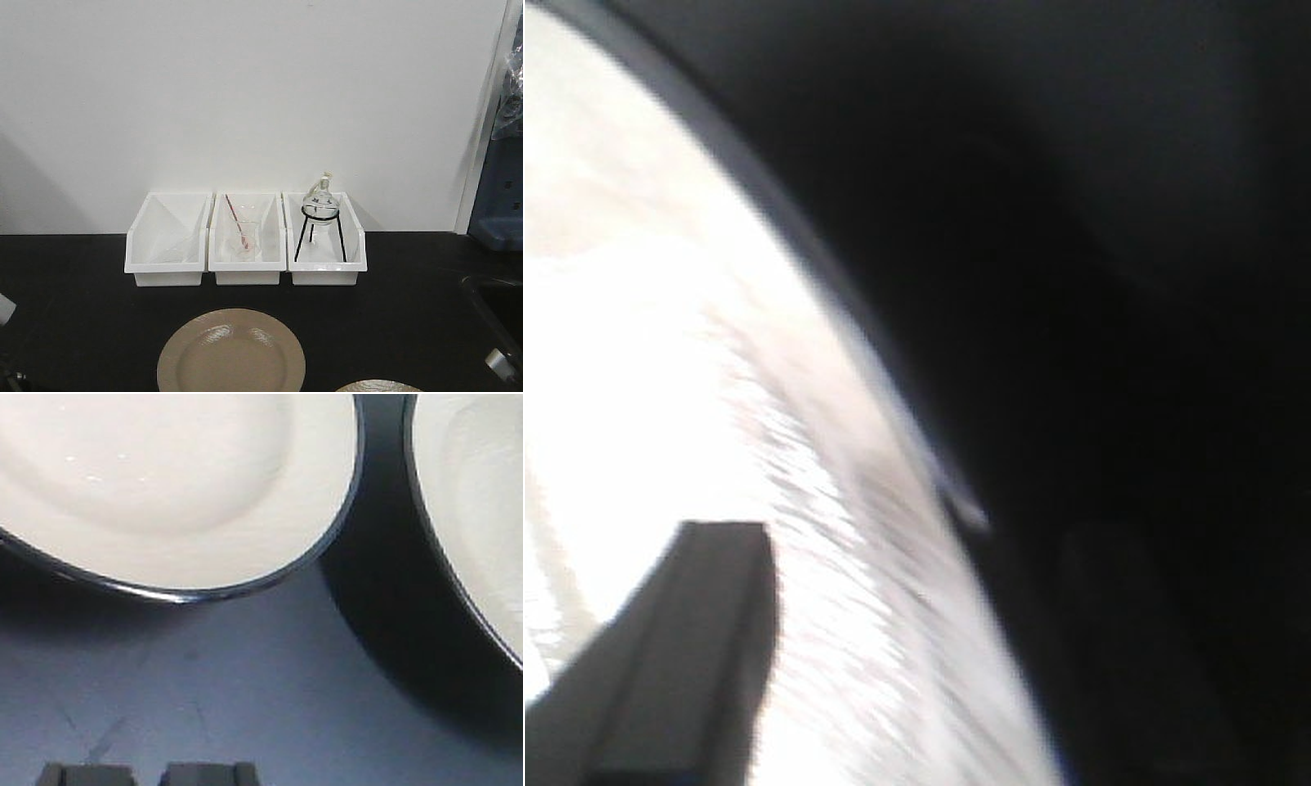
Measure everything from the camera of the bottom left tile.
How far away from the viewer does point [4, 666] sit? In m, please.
about 0.278 m
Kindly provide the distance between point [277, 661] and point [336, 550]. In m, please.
about 0.075 m
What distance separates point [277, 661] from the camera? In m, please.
about 0.359 m
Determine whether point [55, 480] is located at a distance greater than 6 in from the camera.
yes
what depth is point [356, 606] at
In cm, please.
about 40.1 cm
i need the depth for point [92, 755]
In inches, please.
about 11.1 in
